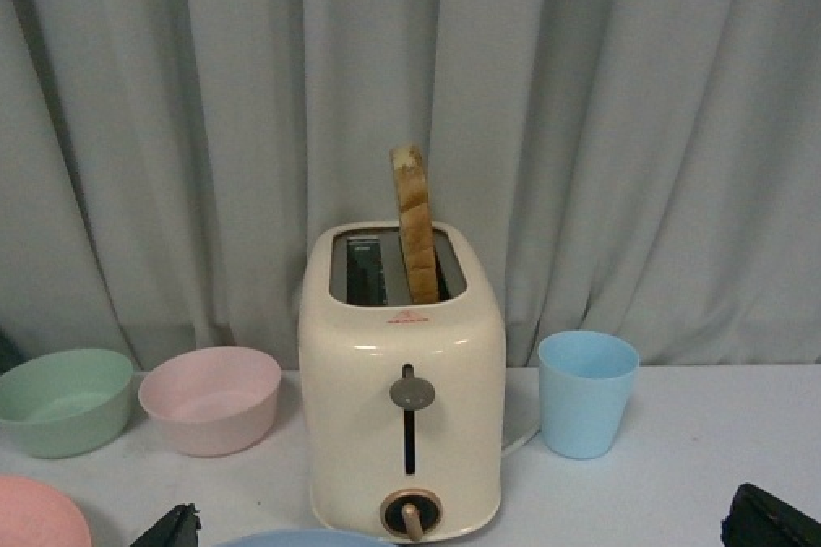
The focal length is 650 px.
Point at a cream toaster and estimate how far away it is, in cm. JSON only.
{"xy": [403, 379], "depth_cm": 35.2}
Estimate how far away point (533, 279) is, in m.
0.569
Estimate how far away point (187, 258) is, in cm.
54.7
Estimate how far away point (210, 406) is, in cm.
58.4
